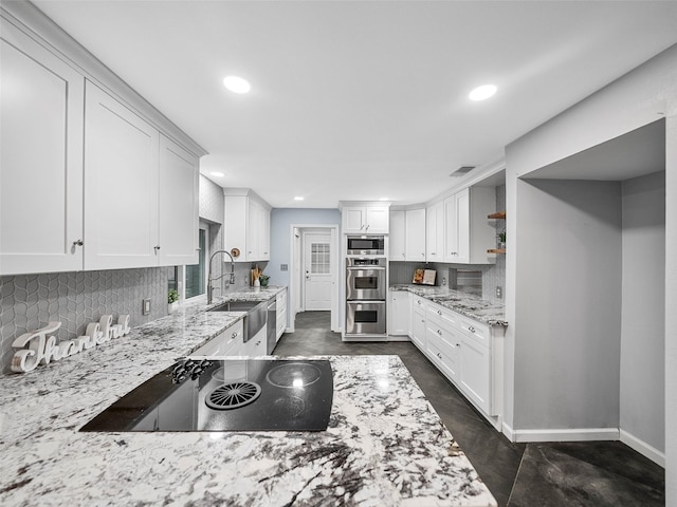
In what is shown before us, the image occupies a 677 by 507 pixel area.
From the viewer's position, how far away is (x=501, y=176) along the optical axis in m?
3.08

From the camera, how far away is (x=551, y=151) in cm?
190

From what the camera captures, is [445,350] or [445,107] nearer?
[445,107]

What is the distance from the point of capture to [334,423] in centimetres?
90

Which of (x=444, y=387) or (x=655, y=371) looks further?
(x=444, y=387)

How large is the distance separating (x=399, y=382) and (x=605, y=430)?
2317 millimetres

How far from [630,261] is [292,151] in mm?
2925

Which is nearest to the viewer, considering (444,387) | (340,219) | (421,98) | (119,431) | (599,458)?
(119,431)

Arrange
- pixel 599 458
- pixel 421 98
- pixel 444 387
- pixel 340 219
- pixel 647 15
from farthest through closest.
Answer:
1. pixel 340 219
2. pixel 444 387
3. pixel 599 458
4. pixel 421 98
5. pixel 647 15

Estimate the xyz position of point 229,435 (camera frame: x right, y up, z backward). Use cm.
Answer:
(-33, -55, -84)

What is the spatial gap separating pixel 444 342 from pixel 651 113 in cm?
270

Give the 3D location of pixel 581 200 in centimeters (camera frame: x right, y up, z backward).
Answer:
(196, 43, -228)

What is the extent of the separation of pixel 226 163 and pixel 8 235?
2.09m

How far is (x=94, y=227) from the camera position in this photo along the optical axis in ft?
4.48

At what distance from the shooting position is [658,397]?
6.68 feet

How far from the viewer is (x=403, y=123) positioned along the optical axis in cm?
200

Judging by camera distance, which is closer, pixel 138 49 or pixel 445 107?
pixel 138 49

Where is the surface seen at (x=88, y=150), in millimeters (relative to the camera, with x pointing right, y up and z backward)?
(-1171, 483, -1321)

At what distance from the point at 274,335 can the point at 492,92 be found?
13.0 ft

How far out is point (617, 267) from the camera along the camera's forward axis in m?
2.29

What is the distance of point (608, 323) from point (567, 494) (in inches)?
51.9

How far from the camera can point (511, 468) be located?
1977mm

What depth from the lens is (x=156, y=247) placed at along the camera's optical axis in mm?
1849
